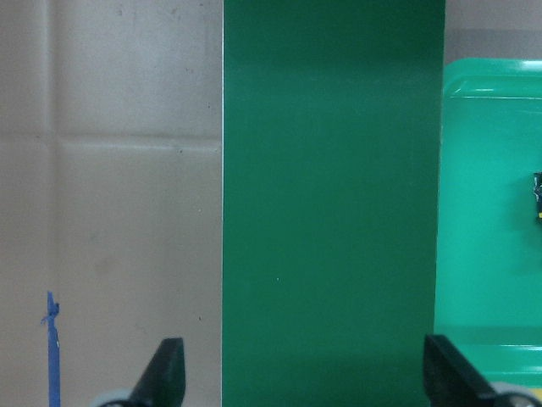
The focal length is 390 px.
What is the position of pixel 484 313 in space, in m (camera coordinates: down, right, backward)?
(0.098, 0.183, -0.342)

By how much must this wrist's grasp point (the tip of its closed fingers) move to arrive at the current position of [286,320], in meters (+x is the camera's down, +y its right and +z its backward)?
(0.023, -0.003, -0.111)

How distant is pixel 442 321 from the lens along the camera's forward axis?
1.123ft

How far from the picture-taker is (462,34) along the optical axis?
33.1 centimetres

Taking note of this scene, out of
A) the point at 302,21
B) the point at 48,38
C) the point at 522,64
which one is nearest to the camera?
the point at 302,21

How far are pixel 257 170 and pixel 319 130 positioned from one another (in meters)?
0.050

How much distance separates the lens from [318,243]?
0.268 m

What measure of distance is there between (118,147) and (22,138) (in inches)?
3.29

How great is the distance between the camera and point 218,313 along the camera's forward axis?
34.5 cm

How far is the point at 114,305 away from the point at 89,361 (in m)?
0.056

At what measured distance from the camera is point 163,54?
0.332 meters

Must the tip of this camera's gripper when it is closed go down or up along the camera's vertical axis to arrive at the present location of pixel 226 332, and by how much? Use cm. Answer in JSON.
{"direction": "down", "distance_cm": 3.1}

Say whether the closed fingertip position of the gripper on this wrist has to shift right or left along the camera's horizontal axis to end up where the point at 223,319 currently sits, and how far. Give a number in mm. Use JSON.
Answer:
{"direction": "left", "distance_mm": 47}

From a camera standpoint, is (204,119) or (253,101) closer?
(253,101)

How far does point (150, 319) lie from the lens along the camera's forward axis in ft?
1.132

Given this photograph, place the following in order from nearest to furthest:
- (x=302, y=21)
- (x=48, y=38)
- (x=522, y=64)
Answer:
(x=302, y=21) < (x=522, y=64) < (x=48, y=38)

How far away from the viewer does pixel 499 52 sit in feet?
1.089

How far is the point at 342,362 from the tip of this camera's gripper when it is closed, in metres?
0.130

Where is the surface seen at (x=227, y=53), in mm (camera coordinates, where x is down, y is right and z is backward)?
(-97, -32, -259)

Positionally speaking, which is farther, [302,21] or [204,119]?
[204,119]

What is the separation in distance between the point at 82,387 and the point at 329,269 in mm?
254

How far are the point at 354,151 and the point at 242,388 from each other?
0.596 ft

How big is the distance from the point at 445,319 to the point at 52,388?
355 millimetres

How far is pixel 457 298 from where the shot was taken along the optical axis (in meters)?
0.341

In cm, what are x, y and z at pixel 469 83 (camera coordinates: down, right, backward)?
(-9.4, 15.6, -31.4)

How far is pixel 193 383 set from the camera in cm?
34.8
